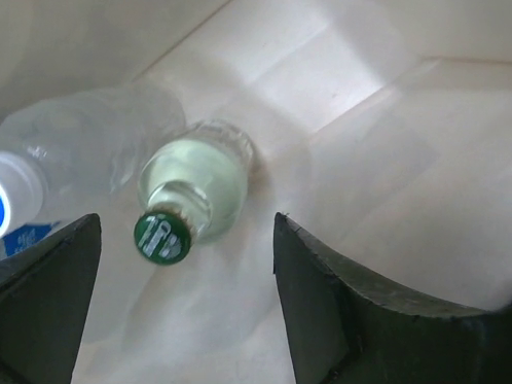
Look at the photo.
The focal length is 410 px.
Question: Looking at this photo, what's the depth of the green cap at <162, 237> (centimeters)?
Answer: 18.2

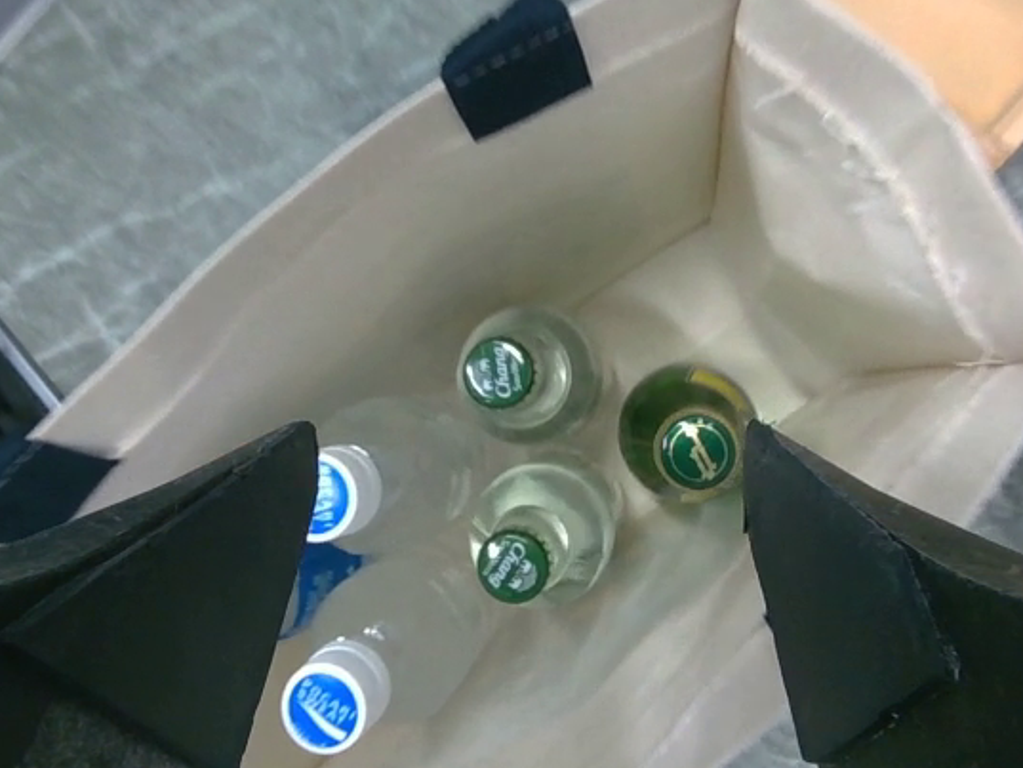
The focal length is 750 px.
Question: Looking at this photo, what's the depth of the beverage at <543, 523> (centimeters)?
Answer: 29.5

